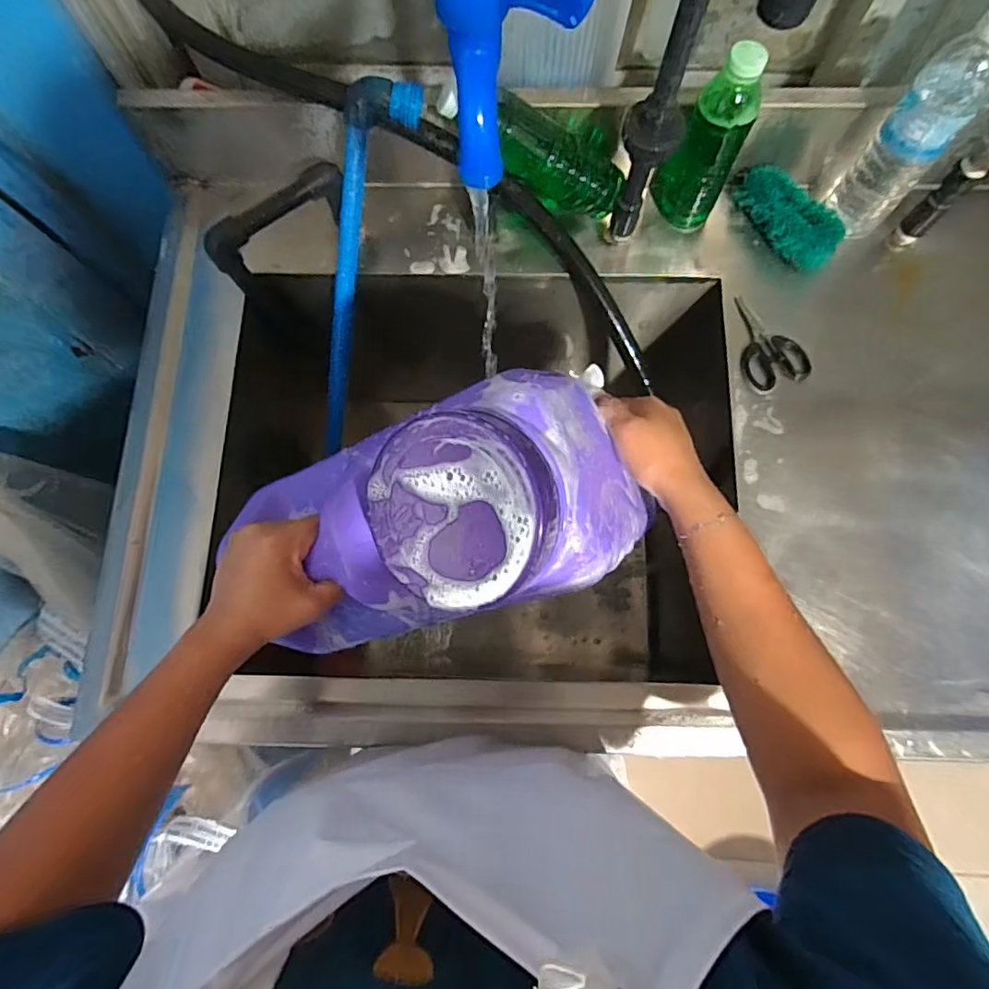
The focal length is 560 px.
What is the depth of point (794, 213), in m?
0.583
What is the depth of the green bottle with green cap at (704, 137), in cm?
54.5
